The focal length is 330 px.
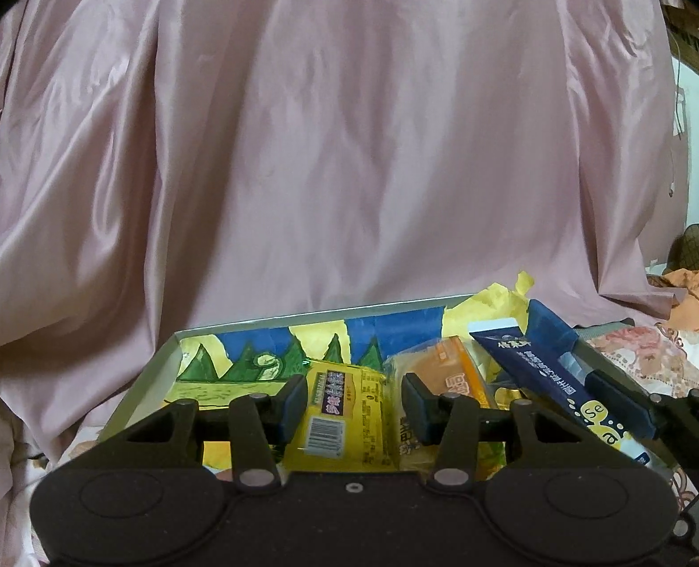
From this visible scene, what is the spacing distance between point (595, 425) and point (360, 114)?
329 millimetres

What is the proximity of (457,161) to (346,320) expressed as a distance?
0.661 ft

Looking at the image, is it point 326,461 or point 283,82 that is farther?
point 283,82

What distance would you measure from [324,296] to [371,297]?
0.05 meters

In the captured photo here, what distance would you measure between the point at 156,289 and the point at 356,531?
289 millimetres

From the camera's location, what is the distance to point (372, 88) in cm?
29.8

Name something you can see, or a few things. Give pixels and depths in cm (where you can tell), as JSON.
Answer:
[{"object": "orange garment", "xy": [688, 285]}, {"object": "orange packet", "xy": [457, 374], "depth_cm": 16.5}, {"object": "pink curtain", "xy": [351, 175], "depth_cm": 33.1}, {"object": "shallow box", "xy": [271, 328], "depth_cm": 30.9}, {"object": "yellow snack packet", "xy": [347, 409]}]

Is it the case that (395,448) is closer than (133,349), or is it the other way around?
(395,448)

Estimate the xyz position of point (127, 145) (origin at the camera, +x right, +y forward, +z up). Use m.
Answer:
(-0.180, 0.209, 0.116)

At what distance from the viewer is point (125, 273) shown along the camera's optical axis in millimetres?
249

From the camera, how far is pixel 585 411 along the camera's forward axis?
125 millimetres

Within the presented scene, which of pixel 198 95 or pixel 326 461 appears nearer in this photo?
pixel 326 461

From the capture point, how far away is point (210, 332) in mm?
304

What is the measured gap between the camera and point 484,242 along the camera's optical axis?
38.4 cm

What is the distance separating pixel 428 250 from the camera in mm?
365

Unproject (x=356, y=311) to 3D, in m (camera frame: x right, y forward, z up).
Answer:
(0.007, 0.310, -0.026)

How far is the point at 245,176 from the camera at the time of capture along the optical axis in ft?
1.11

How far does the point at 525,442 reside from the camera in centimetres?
6.3
